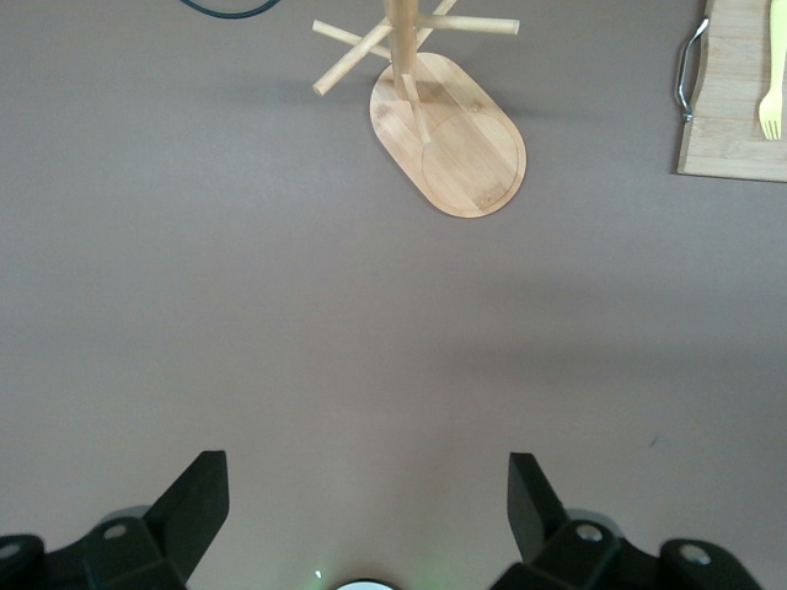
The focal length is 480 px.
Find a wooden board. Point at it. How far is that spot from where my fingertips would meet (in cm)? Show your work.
Where the fingertips would meet: pixel (367, 480), depth ≈ 16.4 cm
Wooden board: pixel (469, 171), depth ≈ 59.3 cm
Ahead = object depth - fingertip depth = 59.3 - 16.4 = 42.9 cm
Right of the fingertips ≈ 10.0 cm
Down from the fingertips ≈ -22.3 cm
Distance = sqrt(ahead^2 + right^2 + down^2) = sqrt(42.9^2 + 10.0^2 + (-22.3)^2) = 49.4 cm
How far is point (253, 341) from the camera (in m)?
0.647
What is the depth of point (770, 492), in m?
0.665
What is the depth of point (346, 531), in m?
0.693
